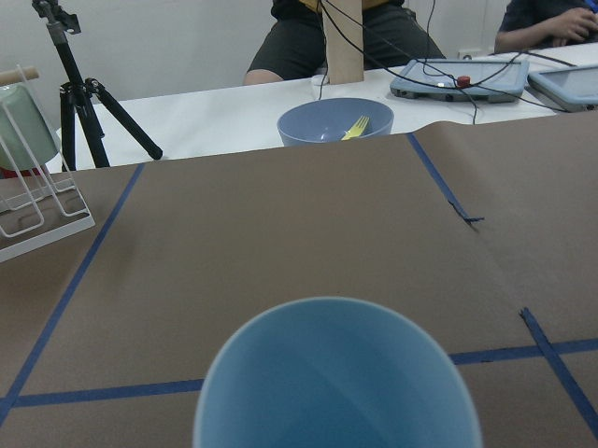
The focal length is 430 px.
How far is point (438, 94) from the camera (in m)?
0.985
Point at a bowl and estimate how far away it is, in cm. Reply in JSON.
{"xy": [316, 121], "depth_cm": 79.6}
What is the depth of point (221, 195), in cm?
54.6
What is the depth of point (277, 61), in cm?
135.1
